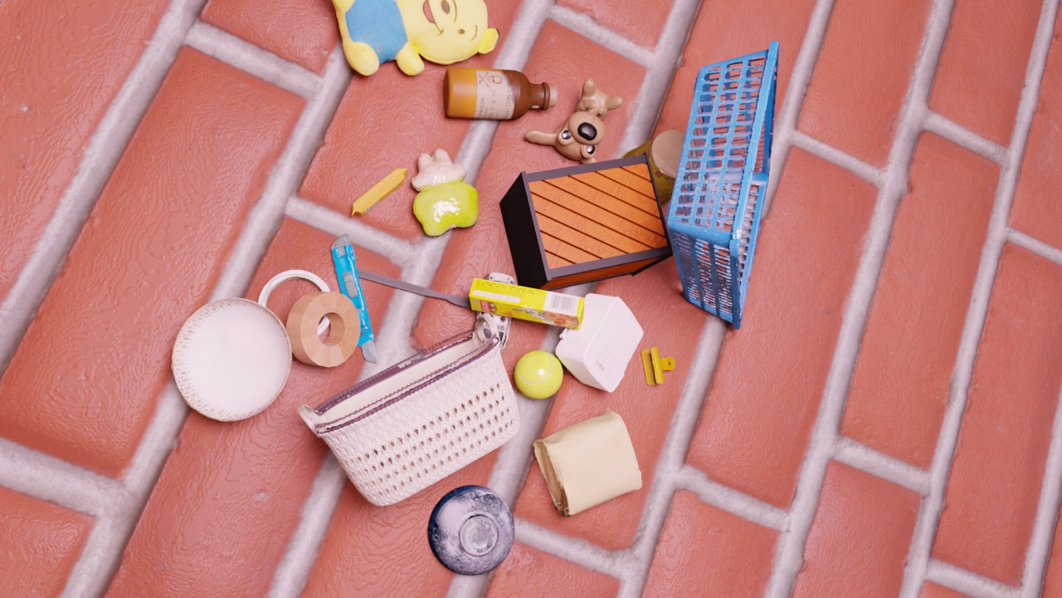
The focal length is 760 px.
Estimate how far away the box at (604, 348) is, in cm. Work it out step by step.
Edges: (620, 298), (579, 381)
Real size ≈ 12.6 cm
Size in the image = sqrt((620 - 579)^2 + (381 - 298)^2) = 93 px
Distance = focal length * real size / size in the image = 760 * 12.6 / 93 = 103.0 cm
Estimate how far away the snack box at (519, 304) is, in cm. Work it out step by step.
Edges: (469, 293), (583, 314)
Real size ≈ 15.0 cm
Size in the image = sqrt((583 - 469)^2 + (314 - 293)^2) = 116 px
Distance = focal length * real size / size in the image = 760 * 15.0 / 116 = 98.3 cm
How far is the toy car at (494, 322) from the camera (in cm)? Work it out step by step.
Edges: (501, 273), (488, 339)
Real size ≈ 9.2 cm
Size in the image = sqrt((501 - 488)^2 + (339 - 273)^2) = 67 px
Distance = focal length * real size / size in the image = 760 * 9.2 / 67 = 104.4 cm
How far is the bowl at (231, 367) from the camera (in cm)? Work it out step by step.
Edges: (230, 297), (229, 422)
Real size ≈ 15.1 cm
Size in the image = sqrt((230 - 229)^2 + (422 - 297)^2) = 125 px
Distance = focal length * real size / size in the image = 760 * 15.1 / 125 = 91.8 cm
